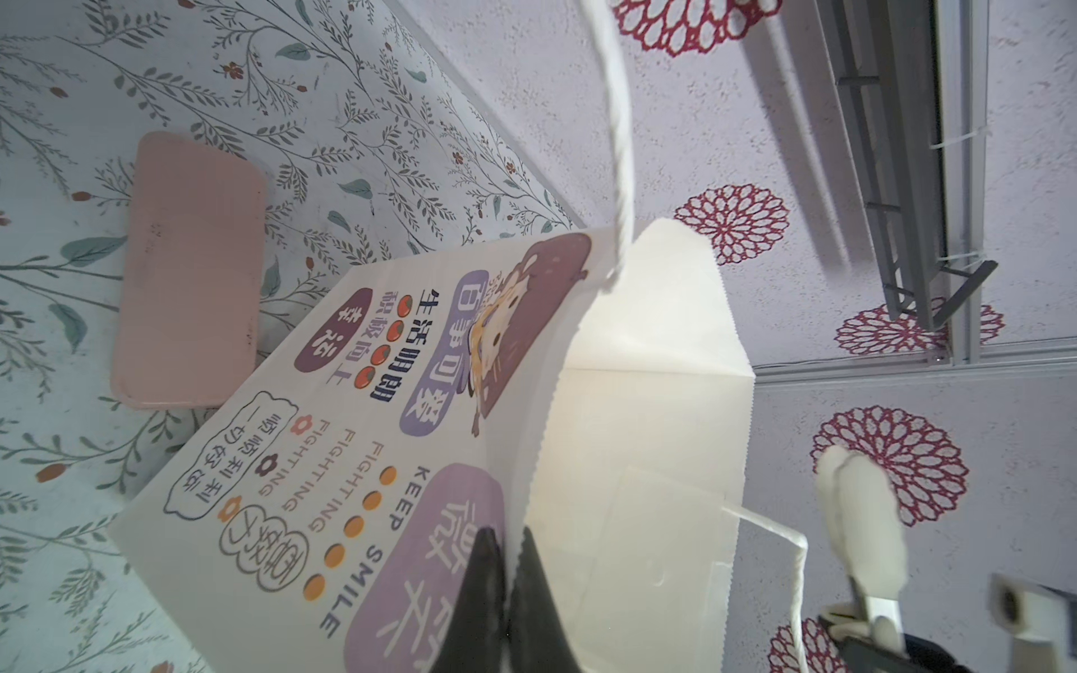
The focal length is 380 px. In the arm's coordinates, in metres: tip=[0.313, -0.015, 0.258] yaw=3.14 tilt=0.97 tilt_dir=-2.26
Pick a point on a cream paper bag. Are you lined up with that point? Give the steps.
Cream paper bag: pixel (297, 536)
Going straight down, the gripper lands at: (416, 522)
Error right in the image ≈ -0.020 m
Error up in the image ≈ -0.010 m
Image right, in the arm's axes = (cos(yaw), sin(yaw)) = (cos(3.14), sin(3.14)) = (-1.000, 0.002)
Image up, in the arm's axes = (-sin(yaw), cos(yaw)) = (-0.002, -1.000)
Move = error right · image right + error up · image up = -0.020 · (-1.000, 0.002) + (-0.010) · (-0.002, -1.000) = (0.020, 0.010) m
Goal = tip + move = (0.313, -0.015) + (0.020, 0.010) = (0.333, -0.005) m
Distance to move = √(0.020² + 0.010²) = 0.022 m
Lined up (within 0.02 m)? 0.022 ≥ 0.02, so no
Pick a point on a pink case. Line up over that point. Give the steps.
Pink case: pixel (196, 239)
Going straight down, the gripper lands at: (416, 522)
Error right in the image ≈ -0.062 m
Error up in the image ≈ 0.141 m
Image right, in the arm's axes = (cos(yaw), sin(yaw)) = (cos(3.14), sin(3.14)) = (-1.000, 0.002)
Image up, in the arm's axes = (-sin(yaw), cos(yaw)) = (-0.002, -1.000)
Move = error right · image right + error up · image up = -0.062 · (-1.000, 0.002) + 0.141 · (-0.002, -1.000) = (0.062, -0.141) m
Goal = tip + move = (0.313, -0.015) + (0.062, -0.141) = (0.375, -0.156) m
Distance to move = √(0.062² + (-0.141)²) = 0.154 m
Lined up before moving (within 0.02 m)? 0.154 ≥ 0.02, so no
